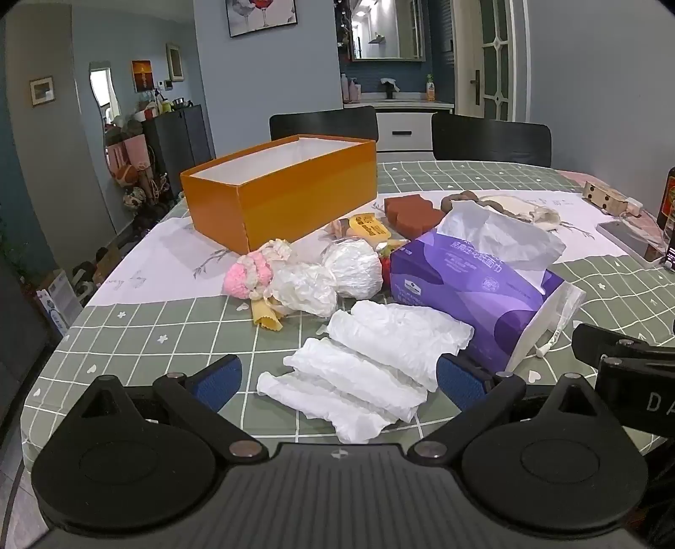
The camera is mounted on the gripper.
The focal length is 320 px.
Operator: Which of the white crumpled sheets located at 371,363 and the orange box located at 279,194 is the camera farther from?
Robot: the orange box
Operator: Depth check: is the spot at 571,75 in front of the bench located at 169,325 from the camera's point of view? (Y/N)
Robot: N
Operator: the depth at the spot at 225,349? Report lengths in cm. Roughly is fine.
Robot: 31 cm
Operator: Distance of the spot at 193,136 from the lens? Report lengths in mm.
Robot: 3149 mm
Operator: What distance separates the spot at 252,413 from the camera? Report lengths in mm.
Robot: 243 mm
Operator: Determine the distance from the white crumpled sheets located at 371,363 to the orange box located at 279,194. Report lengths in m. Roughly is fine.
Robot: 0.28 m
